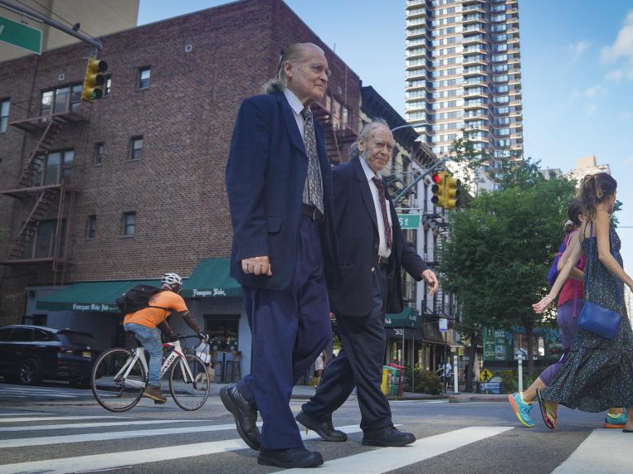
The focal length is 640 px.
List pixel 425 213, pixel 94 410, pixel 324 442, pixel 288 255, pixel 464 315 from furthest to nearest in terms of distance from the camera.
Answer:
pixel 425 213 > pixel 464 315 > pixel 94 410 > pixel 324 442 > pixel 288 255

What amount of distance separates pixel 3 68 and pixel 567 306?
33.7 metres

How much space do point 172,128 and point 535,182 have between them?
25126mm

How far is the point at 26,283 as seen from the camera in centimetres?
2919

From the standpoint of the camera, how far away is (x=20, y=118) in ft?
102

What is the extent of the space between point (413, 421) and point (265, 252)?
3.77 meters

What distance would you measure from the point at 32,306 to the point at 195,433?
88.7 feet

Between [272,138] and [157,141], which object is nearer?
[272,138]

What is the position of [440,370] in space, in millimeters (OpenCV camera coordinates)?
(6318, 6799, 32770)

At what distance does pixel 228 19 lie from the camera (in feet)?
87.6

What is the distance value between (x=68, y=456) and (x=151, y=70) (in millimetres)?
27178

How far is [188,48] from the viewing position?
27467 millimetres

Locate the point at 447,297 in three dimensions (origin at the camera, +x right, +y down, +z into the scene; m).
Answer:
(9.27, 4.31, 45.28)

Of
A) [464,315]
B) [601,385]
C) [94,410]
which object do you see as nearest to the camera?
[601,385]

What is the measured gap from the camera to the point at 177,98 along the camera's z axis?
2738 cm

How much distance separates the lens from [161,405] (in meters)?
9.87

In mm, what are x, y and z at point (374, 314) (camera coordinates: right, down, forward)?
(376, 501, 4153)

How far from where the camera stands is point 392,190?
35.2m

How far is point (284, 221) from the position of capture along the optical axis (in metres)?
3.28

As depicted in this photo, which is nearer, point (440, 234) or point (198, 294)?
point (198, 294)

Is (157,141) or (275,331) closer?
(275,331)

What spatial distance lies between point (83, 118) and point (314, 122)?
27840 mm

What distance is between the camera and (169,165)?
27.1 meters
